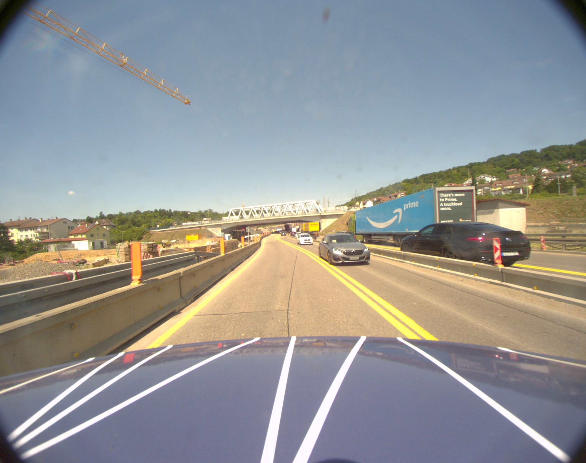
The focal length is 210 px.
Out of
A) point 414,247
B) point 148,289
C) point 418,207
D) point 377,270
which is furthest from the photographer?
point 418,207

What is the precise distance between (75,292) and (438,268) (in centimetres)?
897

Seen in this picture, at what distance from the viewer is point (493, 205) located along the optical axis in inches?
1026

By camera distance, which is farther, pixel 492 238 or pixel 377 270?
pixel 377 270

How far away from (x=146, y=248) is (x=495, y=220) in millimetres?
37550

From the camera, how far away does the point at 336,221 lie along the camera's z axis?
7665 centimetres

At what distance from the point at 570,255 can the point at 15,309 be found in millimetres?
17304

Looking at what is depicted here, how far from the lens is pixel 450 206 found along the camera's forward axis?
473 inches

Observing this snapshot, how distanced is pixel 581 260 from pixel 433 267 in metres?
6.88

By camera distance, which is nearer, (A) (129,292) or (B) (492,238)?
(A) (129,292)

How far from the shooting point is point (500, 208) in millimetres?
25517

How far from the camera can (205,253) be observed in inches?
769

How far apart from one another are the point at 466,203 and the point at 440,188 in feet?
5.32

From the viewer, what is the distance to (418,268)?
25.8 feet

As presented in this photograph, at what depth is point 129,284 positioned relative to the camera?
4.09 meters

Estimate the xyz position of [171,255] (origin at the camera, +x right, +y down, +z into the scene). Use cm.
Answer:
(-1192, 214, 1999)

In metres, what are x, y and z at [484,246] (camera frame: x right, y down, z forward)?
(4.69, 0.32, 5.08)

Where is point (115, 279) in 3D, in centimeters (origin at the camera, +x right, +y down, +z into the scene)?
(-331, 85, 382)

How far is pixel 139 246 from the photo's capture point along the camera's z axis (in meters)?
15.6

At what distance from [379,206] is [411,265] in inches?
498

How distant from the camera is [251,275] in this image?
8439 mm

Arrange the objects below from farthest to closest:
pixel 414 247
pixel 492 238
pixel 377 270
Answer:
pixel 414 247 → pixel 377 270 → pixel 492 238
